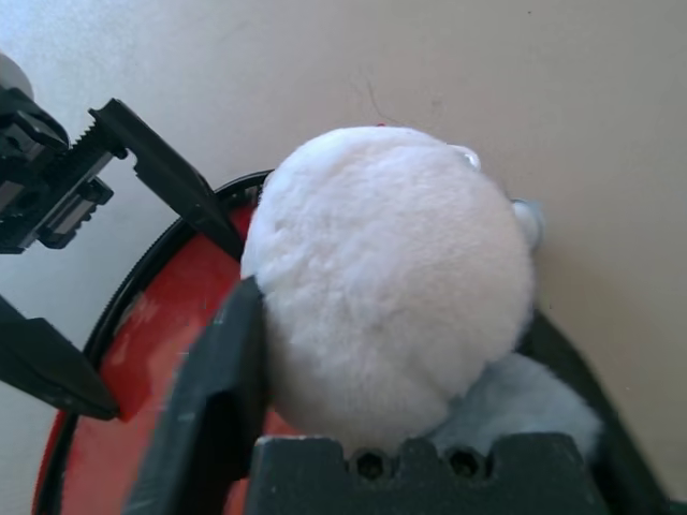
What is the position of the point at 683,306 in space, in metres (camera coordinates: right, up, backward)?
(0.118, -0.017, -0.143)

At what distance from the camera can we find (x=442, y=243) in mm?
90

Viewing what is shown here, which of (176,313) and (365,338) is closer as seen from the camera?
(365,338)

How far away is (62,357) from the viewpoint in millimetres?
162

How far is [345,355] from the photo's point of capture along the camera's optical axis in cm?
8.9

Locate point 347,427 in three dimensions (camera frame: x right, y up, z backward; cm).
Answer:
(0.2, -3.5, -8.6)

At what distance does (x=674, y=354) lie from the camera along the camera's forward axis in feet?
0.454

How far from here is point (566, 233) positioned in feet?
0.538

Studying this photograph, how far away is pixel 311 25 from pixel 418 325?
228 mm

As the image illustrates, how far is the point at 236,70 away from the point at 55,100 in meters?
0.151

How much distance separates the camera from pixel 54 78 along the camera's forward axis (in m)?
0.315

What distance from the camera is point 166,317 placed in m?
0.190

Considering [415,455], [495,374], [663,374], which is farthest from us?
[663,374]

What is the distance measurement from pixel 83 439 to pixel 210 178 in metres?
0.134

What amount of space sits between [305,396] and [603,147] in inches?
6.36

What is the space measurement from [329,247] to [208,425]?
4.5 centimetres

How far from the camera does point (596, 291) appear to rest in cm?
15.3

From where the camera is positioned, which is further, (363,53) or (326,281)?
(363,53)

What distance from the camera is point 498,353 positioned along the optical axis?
0.283ft

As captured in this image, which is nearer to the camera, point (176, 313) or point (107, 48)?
point (176, 313)

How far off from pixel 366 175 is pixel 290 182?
0.021 metres

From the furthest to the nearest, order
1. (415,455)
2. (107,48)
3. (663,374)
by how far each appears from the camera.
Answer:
(107,48) > (663,374) > (415,455)

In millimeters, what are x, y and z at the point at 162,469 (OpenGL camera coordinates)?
(-27, -33, -65)
